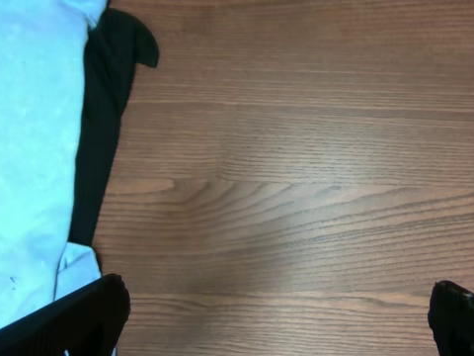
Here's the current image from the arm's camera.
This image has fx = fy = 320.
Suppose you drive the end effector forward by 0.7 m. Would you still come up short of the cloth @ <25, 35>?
no
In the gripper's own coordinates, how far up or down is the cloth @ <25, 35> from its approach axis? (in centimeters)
6.1 cm up
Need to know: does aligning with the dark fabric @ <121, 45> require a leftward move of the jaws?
yes
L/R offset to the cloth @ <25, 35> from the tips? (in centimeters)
26.6 cm to the left
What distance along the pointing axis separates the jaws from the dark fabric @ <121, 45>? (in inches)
11.9 in
